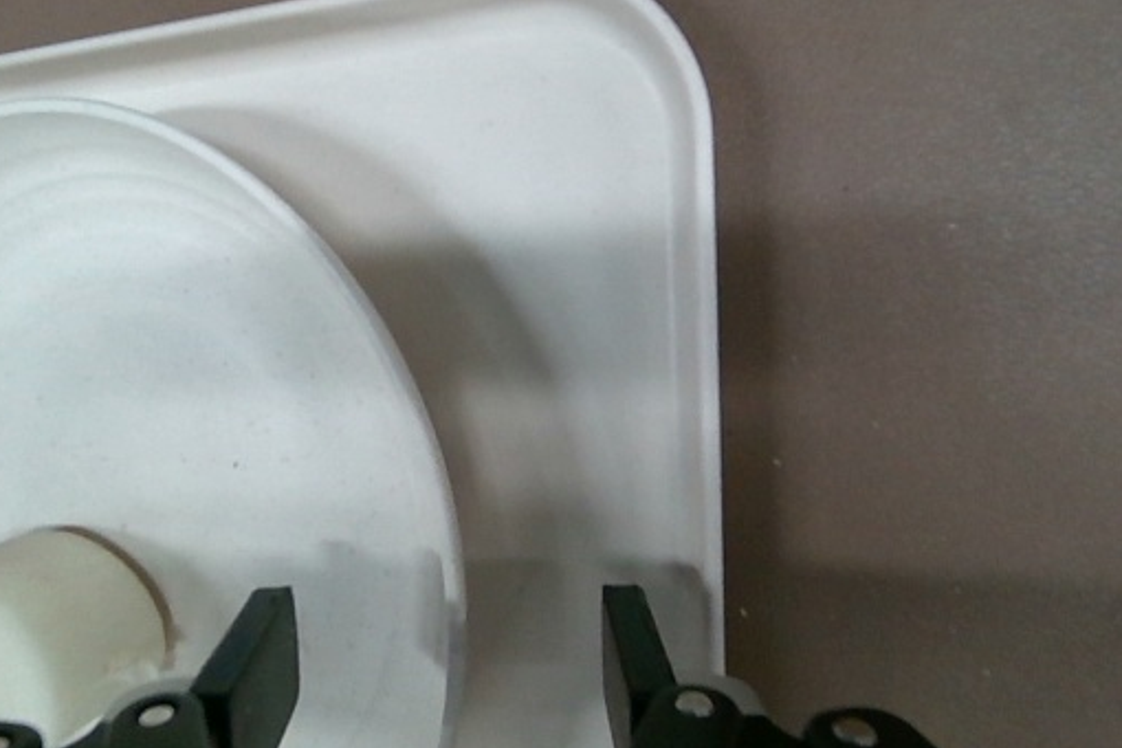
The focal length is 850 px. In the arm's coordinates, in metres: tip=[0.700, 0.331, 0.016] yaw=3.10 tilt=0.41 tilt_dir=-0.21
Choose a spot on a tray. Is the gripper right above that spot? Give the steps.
Tray: at (489, 130)
Spot straight below the gripper: (464, 609)
Error right in the image: about 0.005 m
Error up in the image: about 0.095 m
Image right, in the arm's axes = (cos(yaw), sin(yaw)) = (cos(3.10), sin(3.10)) = (-0.999, 0.042)
Image up, in the arm's axes = (-sin(yaw), cos(yaw)) = (-0.042, -0.999)
Move = error right * image right + error up * image up = 0.005 * (-0.999, 0.042) + 0.095 * (-0.042, -0.999) = (-0.009, -0.095) m
New position = tip + move = (0.700, 0.331) + (-0.009, -0.095) = (0.691, 0.236) m
Distance to move = sqrt((-0.009)^2 + (-0.095)^2) = 0.095 m
Lined up (within 0.02 m)? 0.095 >= 0.02, so no
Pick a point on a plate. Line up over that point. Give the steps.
Plate: at (69, 322)
Spot straight below the gripper: (464, 609)
Error right in the image: about -0.108 m
Error up in the image: about 0.057 m
Image right, in the arm's axes = (cos(yaw), sin(yaw)) = (cos(3.10), sin(3.10)) = (-0.999, 0.042)
Image up, in the arm's axes = (-sin(yaw), cos(yaw)) = (-0.042, -0.999)
Move = error right * image right + error up * image up = -0.108 * (-0.999, 0.042) + 0.057 * (-0.042, -0.999) = (0.105, -0.061) m
New position = tip + move = (0.700, 0.331) + (0.105, -0.061) = (0.805, 0.270) m
Distance to move = sqrt(0.105^2 + (-0.061)^2) = 0.121 m
Lined up before the move (within 0.02 m)? 0.121 >= 0.02, so no
